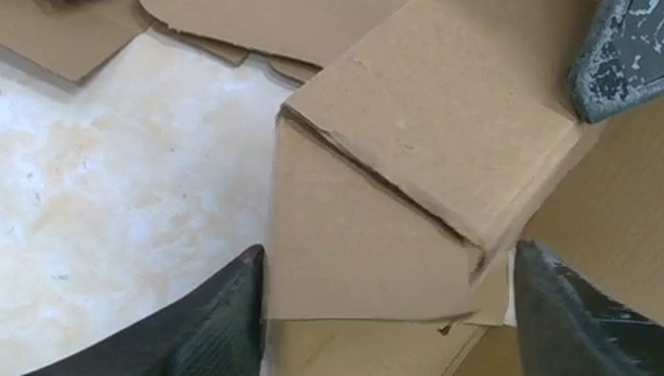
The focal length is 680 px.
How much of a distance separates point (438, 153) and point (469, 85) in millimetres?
21

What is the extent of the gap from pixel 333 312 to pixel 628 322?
2.08 inches

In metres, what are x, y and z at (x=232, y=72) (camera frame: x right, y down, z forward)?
(-0.056, -0.066, 0.391)

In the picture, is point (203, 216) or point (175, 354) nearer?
point (175, 354)

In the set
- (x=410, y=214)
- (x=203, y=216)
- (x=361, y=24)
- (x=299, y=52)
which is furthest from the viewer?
(x=361, y=24)

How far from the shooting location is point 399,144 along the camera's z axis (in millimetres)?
143

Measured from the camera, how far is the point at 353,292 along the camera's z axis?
0.128 metres

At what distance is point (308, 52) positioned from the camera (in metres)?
0.391

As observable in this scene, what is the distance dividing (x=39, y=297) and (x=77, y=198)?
2.00 inches

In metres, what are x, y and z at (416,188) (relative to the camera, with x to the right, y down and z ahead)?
(0.017, 0.000, 0.138)

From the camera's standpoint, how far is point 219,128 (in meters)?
0.368

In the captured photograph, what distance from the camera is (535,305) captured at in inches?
4.87

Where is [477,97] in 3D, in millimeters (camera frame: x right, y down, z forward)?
(33, -21, 150)

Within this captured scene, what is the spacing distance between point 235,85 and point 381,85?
0.245m

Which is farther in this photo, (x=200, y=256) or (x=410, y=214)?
(x=200, y=256)

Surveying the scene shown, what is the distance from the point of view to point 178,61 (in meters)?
0.387

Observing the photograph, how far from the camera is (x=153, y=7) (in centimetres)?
38.9

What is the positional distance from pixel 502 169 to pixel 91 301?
0.733ft

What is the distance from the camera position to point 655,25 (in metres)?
0.139

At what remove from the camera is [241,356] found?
0.395 ft

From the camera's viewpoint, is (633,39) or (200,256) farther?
(200,256)

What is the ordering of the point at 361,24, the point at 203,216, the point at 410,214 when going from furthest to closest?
the point at 361,24
the point at 203,216
the point at 410,214

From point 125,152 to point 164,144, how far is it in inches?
0.76
